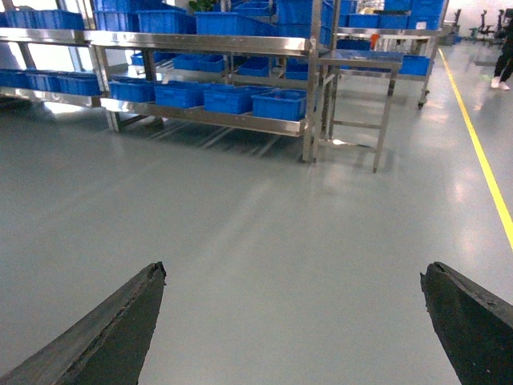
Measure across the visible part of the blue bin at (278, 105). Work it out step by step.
Actual span ≈ 39.0 cm
Endpoints: (253, 105), (305, 105)
Span in pixels = 305 - 253 = 52 px
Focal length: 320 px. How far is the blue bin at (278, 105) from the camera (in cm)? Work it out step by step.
Depth = focal length × actual span / span in pixels = 320 × 39.0 / 52 = 240.0 cm
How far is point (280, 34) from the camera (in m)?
2.53
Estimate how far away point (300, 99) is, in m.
2.34
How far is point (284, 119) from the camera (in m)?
2.37
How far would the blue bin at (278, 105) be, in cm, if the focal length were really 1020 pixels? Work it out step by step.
Depth = focal length × actual span / span in pixels = 1020 × 39.0 / 52 = 765.0 cm
